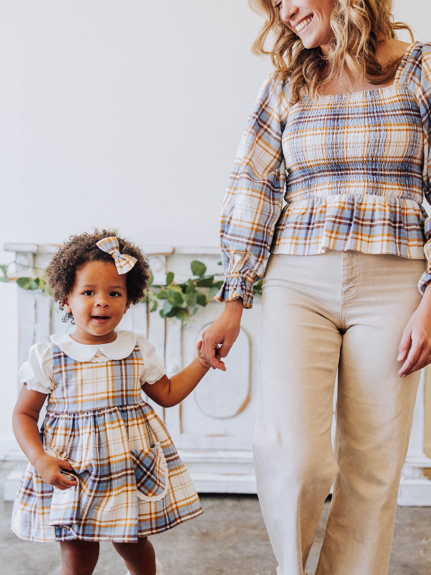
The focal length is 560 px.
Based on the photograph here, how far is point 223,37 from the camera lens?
2.56m

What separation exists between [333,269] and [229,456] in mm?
1276

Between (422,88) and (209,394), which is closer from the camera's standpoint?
(422,88)

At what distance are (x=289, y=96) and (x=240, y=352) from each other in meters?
1.13

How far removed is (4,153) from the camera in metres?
2.65

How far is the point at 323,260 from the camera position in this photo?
1132mm

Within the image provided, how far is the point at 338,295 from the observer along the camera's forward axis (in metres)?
1.13

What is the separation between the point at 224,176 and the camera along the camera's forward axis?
2.62m

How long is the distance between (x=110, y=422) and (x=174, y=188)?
1.59 meters

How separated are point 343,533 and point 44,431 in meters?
0.67

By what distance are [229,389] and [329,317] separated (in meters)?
1.08

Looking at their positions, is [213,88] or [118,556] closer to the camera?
[118,556]

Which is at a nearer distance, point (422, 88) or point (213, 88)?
point (422, 88)

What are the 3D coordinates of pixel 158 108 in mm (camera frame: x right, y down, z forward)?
(-266, -832, 2593)

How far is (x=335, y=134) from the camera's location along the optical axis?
1140 mm

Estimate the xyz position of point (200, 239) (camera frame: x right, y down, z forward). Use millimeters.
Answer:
(-68, -225, 2622)

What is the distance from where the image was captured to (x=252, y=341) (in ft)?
7.14

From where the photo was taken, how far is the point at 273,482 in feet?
3.68

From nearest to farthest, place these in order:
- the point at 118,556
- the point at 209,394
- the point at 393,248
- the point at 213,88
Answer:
the point at 393,248, the point at 118,556, the point at 209,394, the point at 213,88

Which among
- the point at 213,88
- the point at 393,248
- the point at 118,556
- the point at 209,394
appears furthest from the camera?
the point at 213,88

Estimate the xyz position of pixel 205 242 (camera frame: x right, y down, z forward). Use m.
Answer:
(-0.04, -0.21, 2.63)

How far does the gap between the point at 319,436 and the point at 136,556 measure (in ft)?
1.72

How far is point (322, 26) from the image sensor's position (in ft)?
3.91
